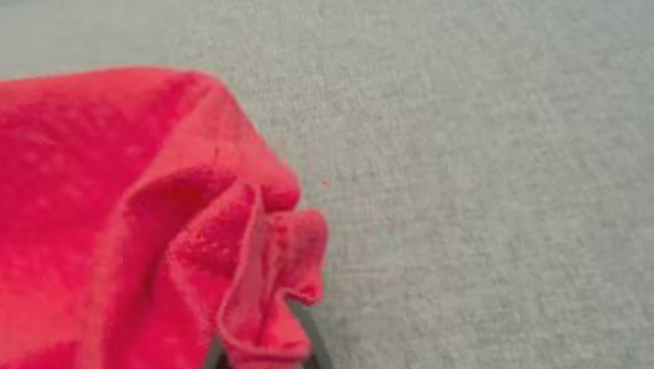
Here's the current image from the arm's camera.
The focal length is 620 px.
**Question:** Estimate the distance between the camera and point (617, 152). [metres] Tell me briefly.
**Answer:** 0.173 m, roughly.

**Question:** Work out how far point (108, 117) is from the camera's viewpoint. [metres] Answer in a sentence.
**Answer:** It's roughly 0.147 m from the lens.

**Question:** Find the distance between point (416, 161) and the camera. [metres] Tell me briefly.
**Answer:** Maybe 0.178 m.

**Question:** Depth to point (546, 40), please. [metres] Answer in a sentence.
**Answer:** The camera is 0.215 m from point (546, 40).

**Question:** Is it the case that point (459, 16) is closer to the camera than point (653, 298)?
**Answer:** Nope

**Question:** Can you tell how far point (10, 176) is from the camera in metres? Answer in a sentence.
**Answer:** Point (10, 176) sits about 0.147 m away.

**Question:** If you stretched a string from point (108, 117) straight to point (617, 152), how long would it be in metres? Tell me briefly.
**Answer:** About 0.130 m, straight-line.

